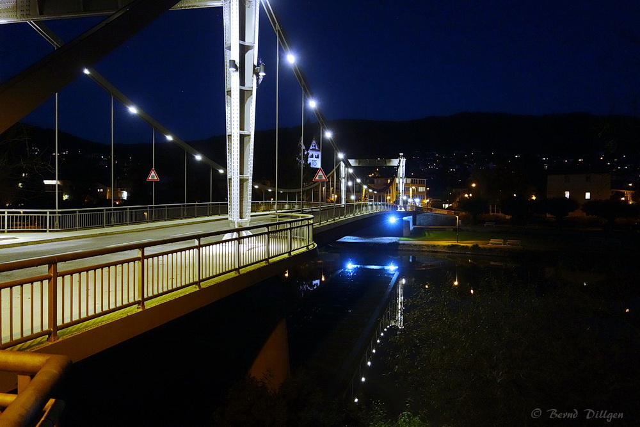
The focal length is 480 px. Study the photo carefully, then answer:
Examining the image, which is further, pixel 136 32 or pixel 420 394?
pixel 420 394

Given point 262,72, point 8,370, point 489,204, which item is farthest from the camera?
point 489,204

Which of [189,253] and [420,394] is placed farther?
[420,394]

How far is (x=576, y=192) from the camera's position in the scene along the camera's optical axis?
63062 mm

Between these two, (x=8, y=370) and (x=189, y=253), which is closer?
(x=8, y=370)

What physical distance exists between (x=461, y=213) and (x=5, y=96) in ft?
228

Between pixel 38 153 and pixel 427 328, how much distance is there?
21.7 m

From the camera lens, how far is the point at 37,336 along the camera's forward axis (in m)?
4.45

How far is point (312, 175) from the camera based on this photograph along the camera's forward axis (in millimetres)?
74000

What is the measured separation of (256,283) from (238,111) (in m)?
4.52

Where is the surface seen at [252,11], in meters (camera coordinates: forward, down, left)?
(11.66, -4.85, 1.62)

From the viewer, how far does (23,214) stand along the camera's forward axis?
58.4 ft

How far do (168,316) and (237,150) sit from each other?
632 centimetres

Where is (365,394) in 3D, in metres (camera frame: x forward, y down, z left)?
(15.34, 5.73, -1.43)

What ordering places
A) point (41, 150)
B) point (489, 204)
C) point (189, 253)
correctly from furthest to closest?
point (489, 204), point (41, 150), point (189, 253)

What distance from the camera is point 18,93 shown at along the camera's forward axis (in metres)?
5.87

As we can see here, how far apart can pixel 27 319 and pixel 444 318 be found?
421 inches

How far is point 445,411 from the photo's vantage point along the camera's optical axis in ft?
37.7

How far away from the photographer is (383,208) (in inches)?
1901

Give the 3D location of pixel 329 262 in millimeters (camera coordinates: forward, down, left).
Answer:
(46094, 4625, -882)

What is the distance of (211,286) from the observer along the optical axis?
755 centimetres

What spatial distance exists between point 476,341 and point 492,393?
1821 millimetres

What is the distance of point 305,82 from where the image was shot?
22406 mm
